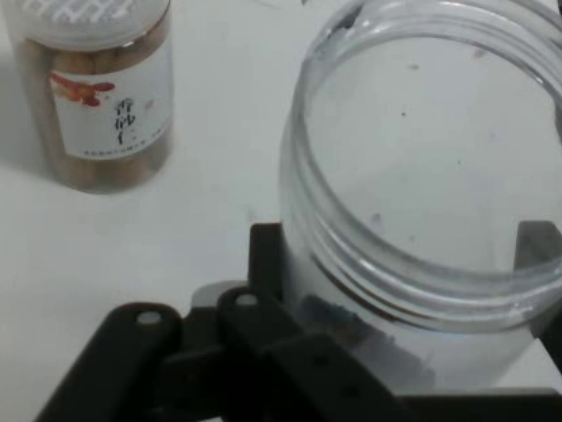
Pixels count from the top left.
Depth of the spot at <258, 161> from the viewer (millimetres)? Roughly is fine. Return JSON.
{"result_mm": 396}
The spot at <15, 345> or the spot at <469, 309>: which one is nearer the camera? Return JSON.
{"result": "spot at <469, 309>"}
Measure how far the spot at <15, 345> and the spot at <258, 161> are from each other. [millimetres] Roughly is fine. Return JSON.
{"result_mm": 138}
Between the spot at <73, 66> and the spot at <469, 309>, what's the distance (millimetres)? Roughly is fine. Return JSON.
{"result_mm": 198}
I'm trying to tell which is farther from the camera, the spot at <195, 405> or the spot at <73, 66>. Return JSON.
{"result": "spot at <73, 66>"}
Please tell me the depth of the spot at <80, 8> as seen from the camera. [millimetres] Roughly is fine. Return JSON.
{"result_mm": 282}
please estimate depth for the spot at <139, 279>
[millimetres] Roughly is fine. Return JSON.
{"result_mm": 361}
